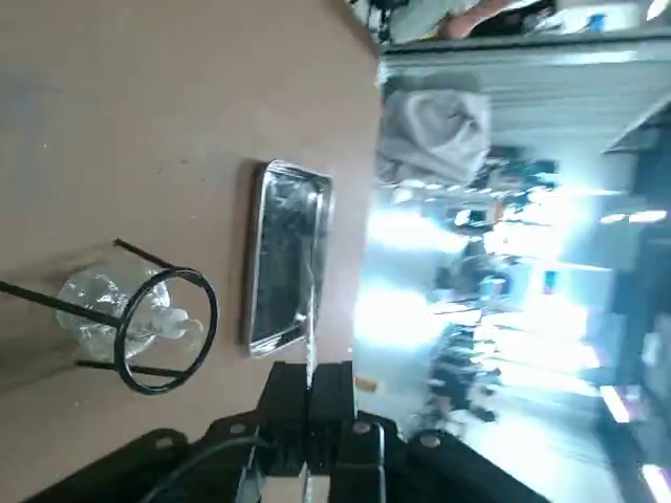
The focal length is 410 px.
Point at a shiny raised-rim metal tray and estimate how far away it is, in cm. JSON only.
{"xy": [291, 198], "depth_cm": 60.2}
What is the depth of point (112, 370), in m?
0.349
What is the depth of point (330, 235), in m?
0.744
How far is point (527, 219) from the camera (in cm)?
551.3
